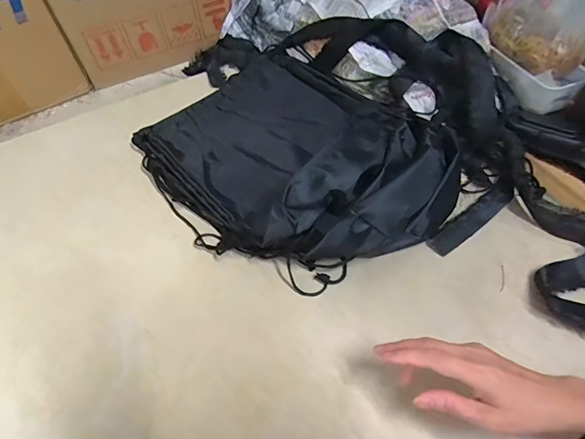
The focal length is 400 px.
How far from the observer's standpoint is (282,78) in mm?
709

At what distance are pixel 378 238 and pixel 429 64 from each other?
0.305 m

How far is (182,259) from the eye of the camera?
20.90 inches

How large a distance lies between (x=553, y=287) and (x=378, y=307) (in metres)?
0.197

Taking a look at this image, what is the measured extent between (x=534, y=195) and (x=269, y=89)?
44.9 centimetres

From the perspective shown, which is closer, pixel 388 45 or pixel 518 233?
pixel 518 233

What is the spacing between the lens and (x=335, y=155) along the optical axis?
0.487 m

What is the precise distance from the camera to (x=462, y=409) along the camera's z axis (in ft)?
1.108

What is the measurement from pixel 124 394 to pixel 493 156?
0.560 m

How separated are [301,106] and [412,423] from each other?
1.610 feet

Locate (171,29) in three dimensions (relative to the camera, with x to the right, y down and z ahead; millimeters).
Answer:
(-233, -365, 769)

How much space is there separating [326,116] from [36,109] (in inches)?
22.36

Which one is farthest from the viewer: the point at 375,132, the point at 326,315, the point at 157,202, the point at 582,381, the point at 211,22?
the point at 211,22

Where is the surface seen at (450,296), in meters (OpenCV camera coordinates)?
(0.188, 0.092, 0.475)

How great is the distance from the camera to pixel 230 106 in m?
0.700

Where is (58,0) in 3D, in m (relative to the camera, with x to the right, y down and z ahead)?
(-0.388, -0.363, 0.663)

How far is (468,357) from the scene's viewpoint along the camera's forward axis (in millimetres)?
336

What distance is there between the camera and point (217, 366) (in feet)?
1.438

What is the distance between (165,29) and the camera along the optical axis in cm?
76.5

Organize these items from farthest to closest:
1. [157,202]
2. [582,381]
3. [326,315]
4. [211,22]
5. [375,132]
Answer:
[211,22]
[157,202]
[375,132]
[326,315]
[582,381]

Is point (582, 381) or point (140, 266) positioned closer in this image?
point (582, 381)

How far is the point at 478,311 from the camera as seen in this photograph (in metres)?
0.462
